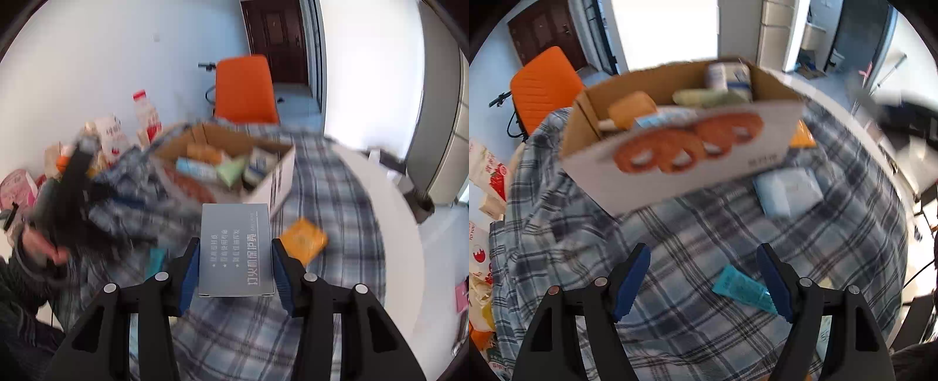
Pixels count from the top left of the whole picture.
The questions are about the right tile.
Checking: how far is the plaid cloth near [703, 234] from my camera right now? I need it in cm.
16.0 centimeters
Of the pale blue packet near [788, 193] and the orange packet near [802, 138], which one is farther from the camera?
the orange packet
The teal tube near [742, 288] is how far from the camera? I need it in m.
0.133 meters
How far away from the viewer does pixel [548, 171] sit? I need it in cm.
21.0 centimeters
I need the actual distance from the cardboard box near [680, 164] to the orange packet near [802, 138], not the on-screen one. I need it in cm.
16.8 centimeters
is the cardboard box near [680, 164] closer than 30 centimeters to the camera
yes
